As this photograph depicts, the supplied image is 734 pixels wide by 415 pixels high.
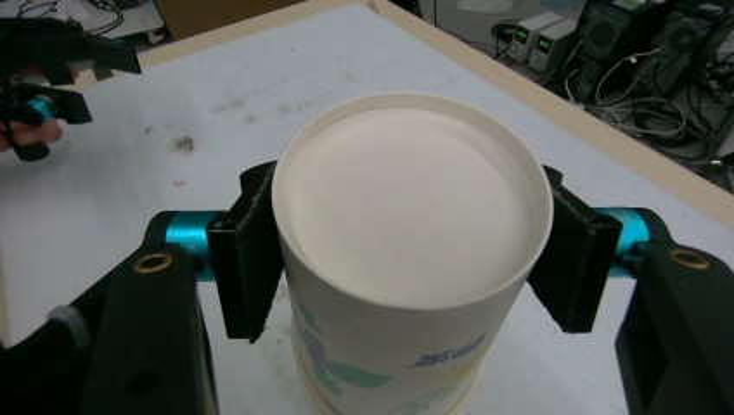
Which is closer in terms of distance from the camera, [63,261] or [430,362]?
[430,362]

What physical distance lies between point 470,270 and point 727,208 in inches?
16.19

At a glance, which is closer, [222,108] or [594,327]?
[594,327]

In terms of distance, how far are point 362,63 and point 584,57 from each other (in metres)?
1.270

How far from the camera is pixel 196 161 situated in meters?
0.373

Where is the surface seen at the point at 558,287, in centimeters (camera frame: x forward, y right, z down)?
(8.8, 4.5, 1.9)

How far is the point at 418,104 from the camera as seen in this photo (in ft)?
0.352

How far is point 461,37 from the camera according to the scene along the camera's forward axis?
75.45 inches

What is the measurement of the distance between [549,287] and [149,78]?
1.708 feet

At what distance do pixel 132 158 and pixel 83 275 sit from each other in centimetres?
13.3

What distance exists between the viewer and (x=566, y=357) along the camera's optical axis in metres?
0.252

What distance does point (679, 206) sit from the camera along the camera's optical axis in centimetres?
33.1

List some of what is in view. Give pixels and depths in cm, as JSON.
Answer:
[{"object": "cup", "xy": [407, 227], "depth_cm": 8.4}]

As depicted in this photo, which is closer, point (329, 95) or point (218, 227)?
point (218, 227)

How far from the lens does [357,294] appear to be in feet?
0.226

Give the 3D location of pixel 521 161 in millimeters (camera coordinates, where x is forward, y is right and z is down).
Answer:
(94, 39, -11)

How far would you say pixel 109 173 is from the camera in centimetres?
36.3

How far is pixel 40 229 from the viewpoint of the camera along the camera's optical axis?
0.322m
